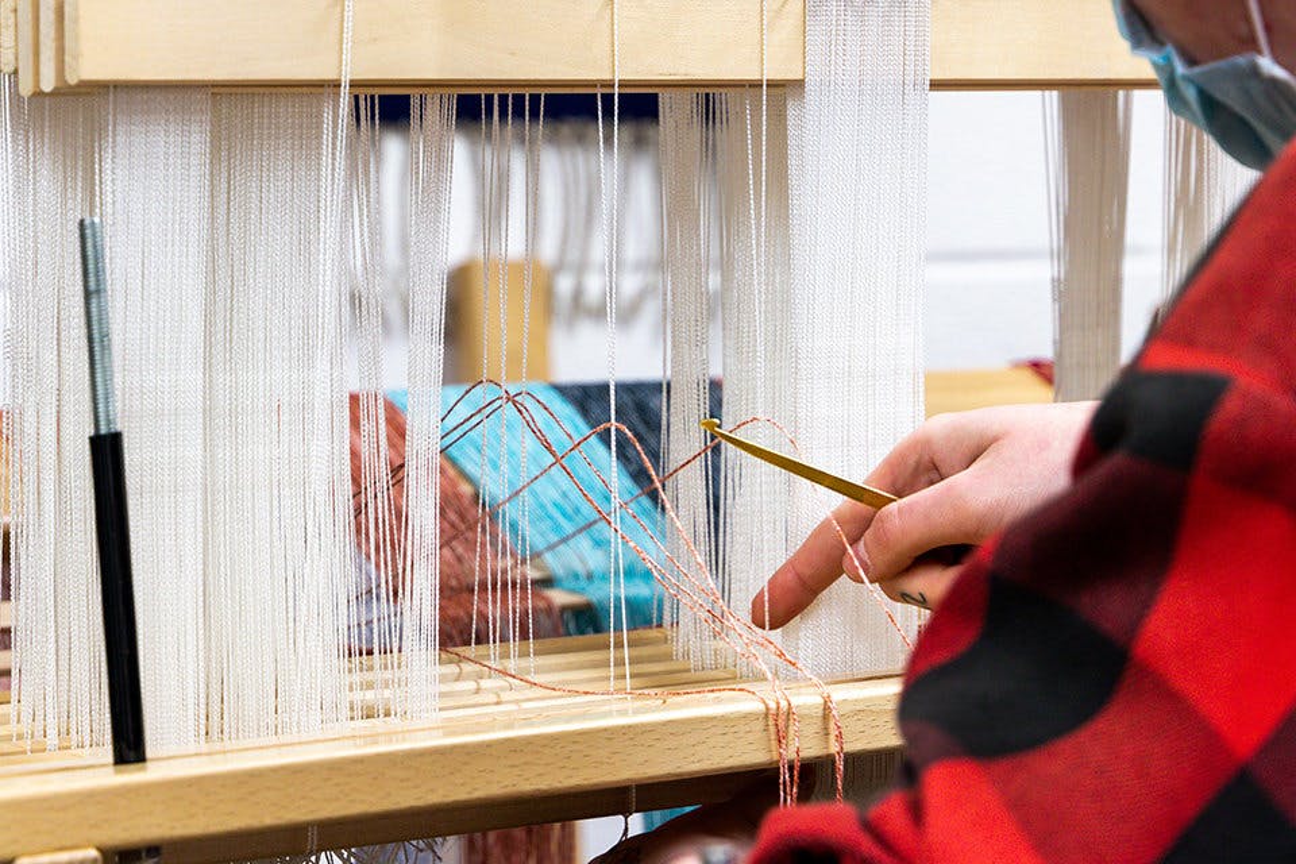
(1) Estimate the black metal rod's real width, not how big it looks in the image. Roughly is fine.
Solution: 1cm
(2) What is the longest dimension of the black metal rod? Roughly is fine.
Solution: 20cm
